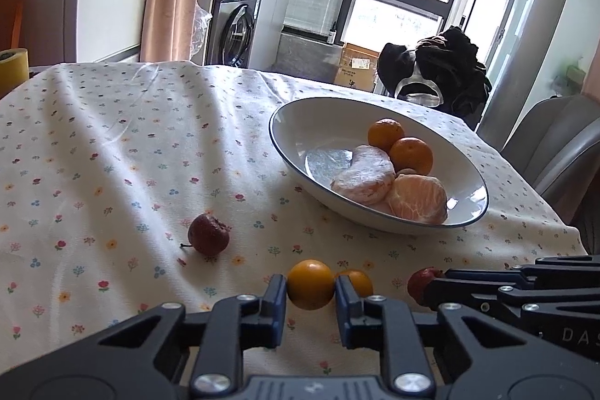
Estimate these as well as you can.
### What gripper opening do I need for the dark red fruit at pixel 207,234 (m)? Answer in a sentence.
The dark red fruit at pixel 207,234 is roughly 0.025 metres across.

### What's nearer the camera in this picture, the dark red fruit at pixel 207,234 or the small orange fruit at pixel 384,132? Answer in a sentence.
Comparing the dark red fruit at pixel 207,234 and the small orange fruit at pixel 384,132, the smaller distance from the camera belongs to the dark red fruit.

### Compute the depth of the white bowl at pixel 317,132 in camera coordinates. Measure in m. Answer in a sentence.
The z-distance from the camera to the white bowl at pixel 317,132 is 0.337 metres.

